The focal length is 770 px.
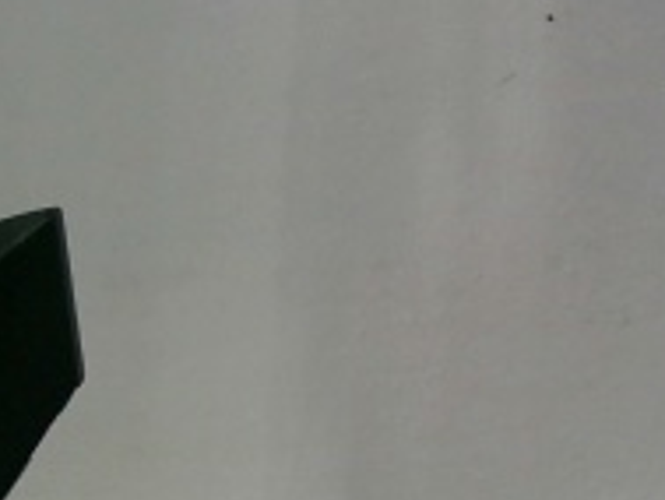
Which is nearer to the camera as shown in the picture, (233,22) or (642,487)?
(233,22)

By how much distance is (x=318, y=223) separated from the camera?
21.4cm

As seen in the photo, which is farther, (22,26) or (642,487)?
(642,487)

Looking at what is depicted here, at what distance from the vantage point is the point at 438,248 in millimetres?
215

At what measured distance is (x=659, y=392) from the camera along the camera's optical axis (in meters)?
0.22

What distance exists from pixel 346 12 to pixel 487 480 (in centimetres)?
14.0

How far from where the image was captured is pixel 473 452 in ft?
0.73

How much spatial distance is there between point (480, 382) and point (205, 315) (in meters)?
0.08

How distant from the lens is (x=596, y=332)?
0.717 feet

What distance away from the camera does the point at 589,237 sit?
0.21 m

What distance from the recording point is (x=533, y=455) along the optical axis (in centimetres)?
22.4

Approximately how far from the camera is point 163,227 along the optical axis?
214mm

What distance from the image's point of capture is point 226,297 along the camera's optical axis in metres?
0.22

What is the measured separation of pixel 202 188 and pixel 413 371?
0.08 metres

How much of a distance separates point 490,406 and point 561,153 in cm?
7.5

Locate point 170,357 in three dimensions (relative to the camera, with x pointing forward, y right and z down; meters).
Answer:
(0.220, -0.045, 0.030)

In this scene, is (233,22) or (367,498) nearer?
(233,22)

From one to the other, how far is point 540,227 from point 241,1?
0.10m

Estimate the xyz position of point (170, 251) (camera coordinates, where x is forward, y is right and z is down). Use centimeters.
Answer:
(21.5, -4.4, 0.0)

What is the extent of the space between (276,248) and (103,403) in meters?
0.07

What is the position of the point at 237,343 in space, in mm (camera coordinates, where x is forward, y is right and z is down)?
(219, -26, 26)
